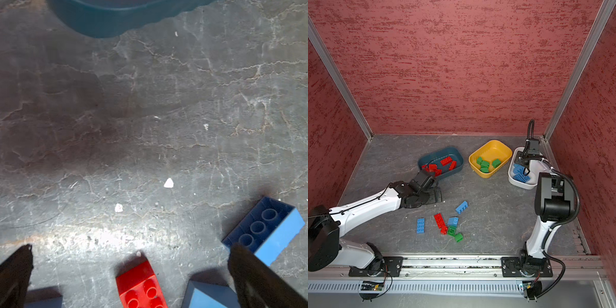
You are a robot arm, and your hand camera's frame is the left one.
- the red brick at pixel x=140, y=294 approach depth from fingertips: 3.0 cm.
